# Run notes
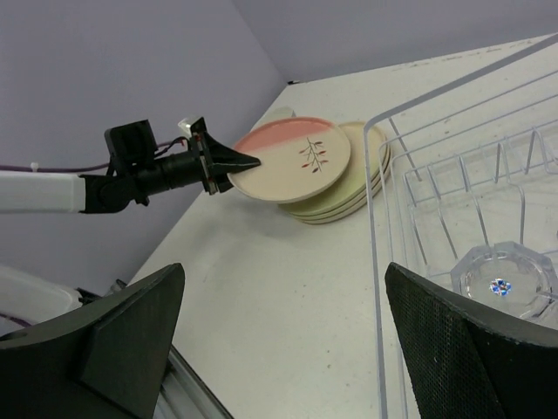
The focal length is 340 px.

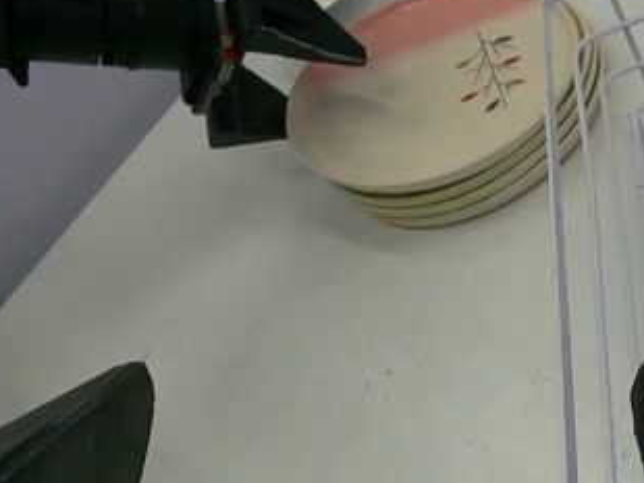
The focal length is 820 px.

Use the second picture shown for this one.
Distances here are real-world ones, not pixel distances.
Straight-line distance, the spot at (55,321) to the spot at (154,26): 34.5 centimetres.
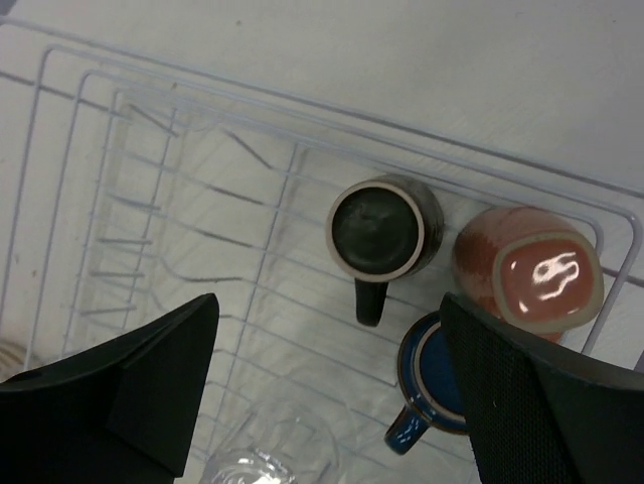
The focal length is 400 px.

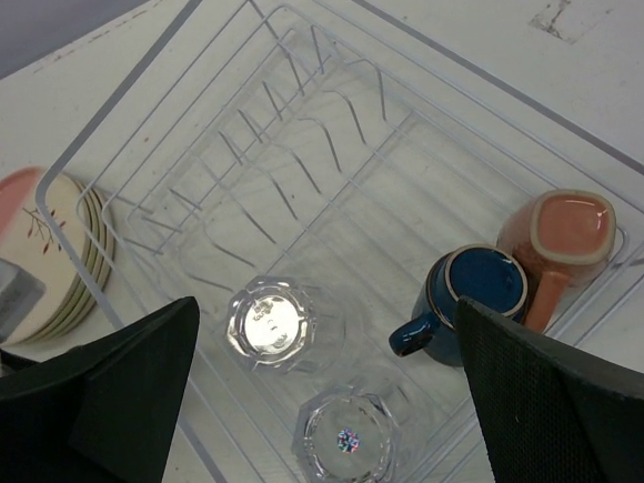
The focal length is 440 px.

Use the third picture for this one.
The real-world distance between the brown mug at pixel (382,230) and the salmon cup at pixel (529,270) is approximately 6.7 centimetres.
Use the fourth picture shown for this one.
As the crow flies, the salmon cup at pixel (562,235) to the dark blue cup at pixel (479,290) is 5.5 centimetres.
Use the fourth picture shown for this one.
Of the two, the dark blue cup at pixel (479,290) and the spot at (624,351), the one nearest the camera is the dark blue cup at pixel (479,290).
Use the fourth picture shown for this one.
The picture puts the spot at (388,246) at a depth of 38.3 centimetres.
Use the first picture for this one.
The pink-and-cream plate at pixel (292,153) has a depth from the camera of 58.3 centimetres.
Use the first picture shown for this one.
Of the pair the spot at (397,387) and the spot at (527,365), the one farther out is the spot at (397,387).
